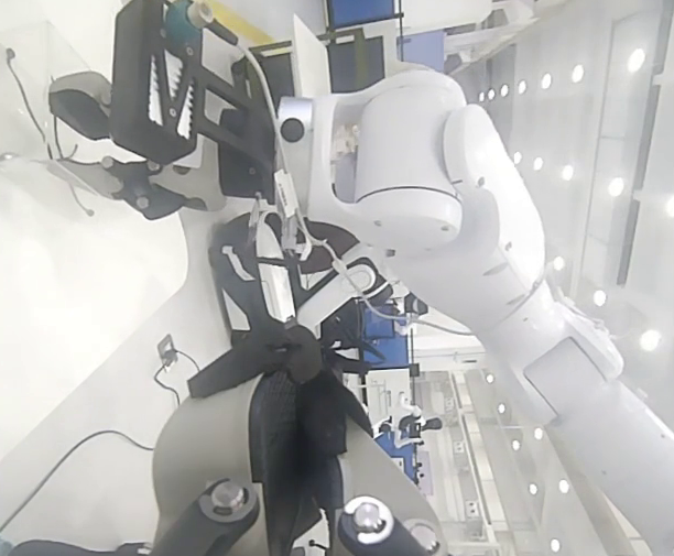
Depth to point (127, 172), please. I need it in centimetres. Somewhere near 35.4 centimetres.
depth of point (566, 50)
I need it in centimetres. The depth is 650.8 centimetres.
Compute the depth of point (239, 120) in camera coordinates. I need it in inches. Somewhere near 12.2 inches.
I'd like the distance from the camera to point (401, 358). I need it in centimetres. 447.0 centimetres, roughly.
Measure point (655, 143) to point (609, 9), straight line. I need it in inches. About 63.4 inches apart.
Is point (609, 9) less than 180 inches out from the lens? No.
